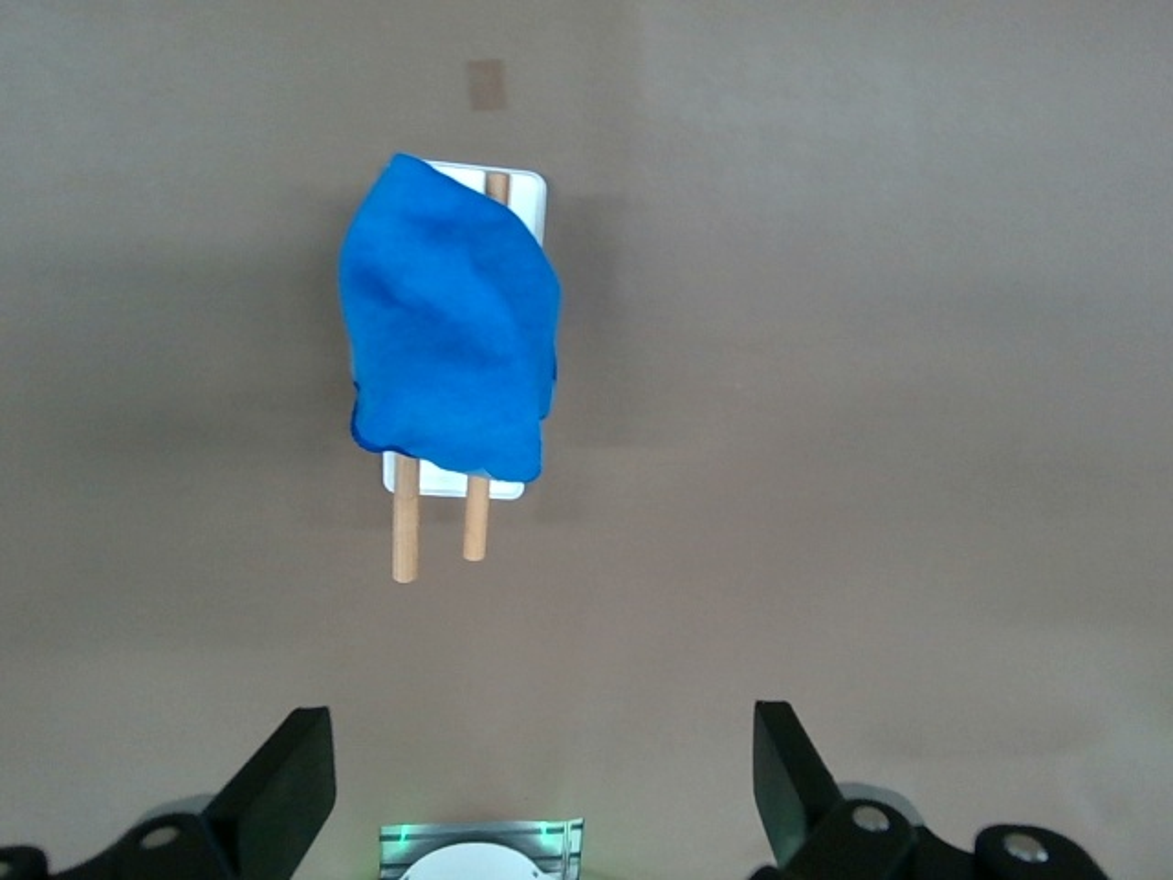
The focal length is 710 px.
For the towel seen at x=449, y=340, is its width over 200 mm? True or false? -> False.
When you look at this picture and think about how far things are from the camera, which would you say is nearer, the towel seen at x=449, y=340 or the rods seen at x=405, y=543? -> The towel.
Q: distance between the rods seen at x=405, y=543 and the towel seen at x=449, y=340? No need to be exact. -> ~133 mm.
